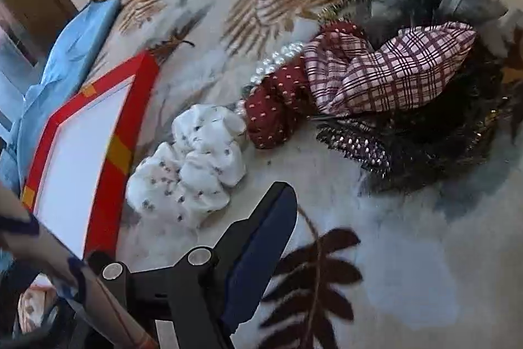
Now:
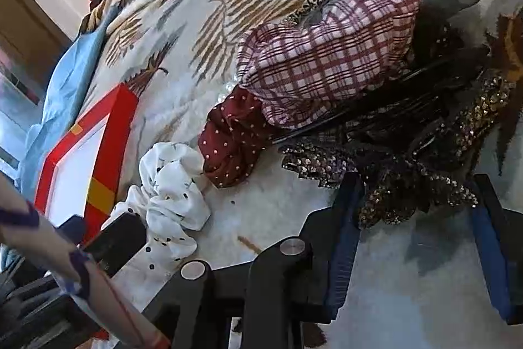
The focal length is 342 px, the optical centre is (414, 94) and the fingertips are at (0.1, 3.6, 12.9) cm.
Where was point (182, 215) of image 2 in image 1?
[221, 169]
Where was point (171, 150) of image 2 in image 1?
[212, 111]
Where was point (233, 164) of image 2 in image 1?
[277, 128]
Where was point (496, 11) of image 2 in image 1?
[514, 23]
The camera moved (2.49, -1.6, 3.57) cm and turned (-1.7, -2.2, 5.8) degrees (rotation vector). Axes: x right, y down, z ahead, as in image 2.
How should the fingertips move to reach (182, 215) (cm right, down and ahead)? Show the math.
Same point in image 1: (221, 169)
Lens distortion: too large to triangulate
Depth by eye ≈ 15.0 cm
Right of the camera ≈ -13.0 cm
Down from the camera ≈ 6.8 cm
From the fingertips = (right, down, depth) − fingertips = (-13.0, 6.8, 15.0) − (0.1, 3.6, 12.9) = (-13.1, 3.2, 2.1) cm
Between the fingers? no
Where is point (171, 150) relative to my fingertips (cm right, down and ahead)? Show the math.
Same point in image 1: (212, 111)
Lens distortion: too large to triangulate
Depth by eye ≈ 17.5 cm
Right of the camera ≈ -15.4 cm
Down from the camera ≈ 3.6 cm
From the fingertips = (right, down, depth) − fingertips = (-15.4, 3.6, 17.5) − (0.1, 3.6, 12.9) = (-15.5, 0.0, 4.6) cm
Between the fingers? no
